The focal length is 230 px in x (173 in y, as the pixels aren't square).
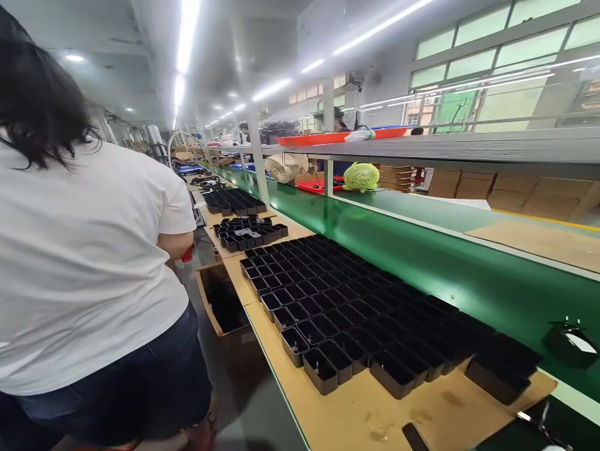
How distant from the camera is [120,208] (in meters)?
0.32

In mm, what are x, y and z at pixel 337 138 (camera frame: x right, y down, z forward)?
(116, -368, 744)

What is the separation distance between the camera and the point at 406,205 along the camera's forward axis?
1.74 m

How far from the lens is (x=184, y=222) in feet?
1.59

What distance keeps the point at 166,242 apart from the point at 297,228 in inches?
22.38

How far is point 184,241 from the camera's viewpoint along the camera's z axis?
52.7 cm

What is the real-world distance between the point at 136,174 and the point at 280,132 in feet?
3.77

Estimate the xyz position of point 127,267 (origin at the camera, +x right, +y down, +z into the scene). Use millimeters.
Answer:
(-292, 95, 356)

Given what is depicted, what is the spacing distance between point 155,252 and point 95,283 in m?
0.11

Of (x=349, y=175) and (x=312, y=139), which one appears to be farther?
(x=349, y=175)

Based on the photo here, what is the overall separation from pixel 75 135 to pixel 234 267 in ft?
1.83

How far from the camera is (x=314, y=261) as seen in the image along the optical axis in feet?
2.23

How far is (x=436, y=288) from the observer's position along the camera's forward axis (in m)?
0.67

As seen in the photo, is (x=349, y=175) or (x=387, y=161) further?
(x=349, y=175)

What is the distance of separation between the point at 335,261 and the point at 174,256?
432 mm

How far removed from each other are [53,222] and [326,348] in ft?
1.71

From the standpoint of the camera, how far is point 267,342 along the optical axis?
47.8cm

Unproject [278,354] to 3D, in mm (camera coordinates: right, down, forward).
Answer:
(-43, 320, 451)

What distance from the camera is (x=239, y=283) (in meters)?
0.63

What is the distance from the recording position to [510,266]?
77.7 cm
